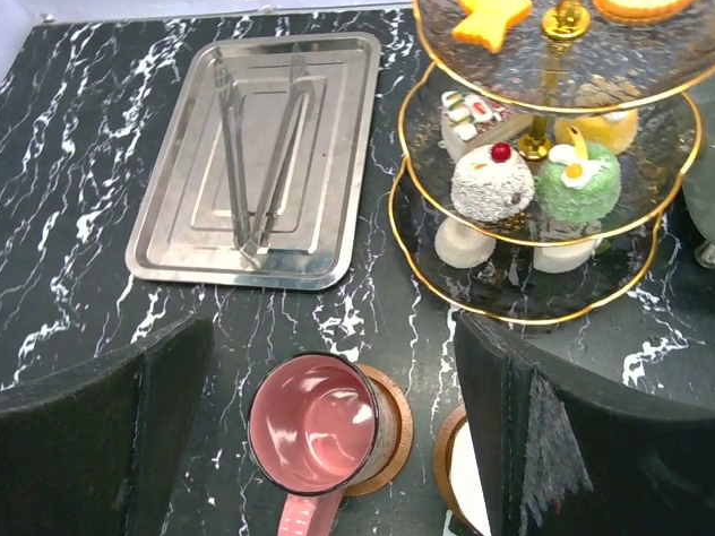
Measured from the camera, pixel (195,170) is 53.5 centimetres away.
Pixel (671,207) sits 41.5 centimetres from the camera.
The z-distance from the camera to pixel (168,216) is 51.5 centimetres.
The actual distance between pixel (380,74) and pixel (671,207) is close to 34.7 centimetres.
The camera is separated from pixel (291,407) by 34.4 centimetres.
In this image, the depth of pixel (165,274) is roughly 47.7 centimetres.
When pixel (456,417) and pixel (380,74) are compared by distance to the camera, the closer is pixel (456,417).
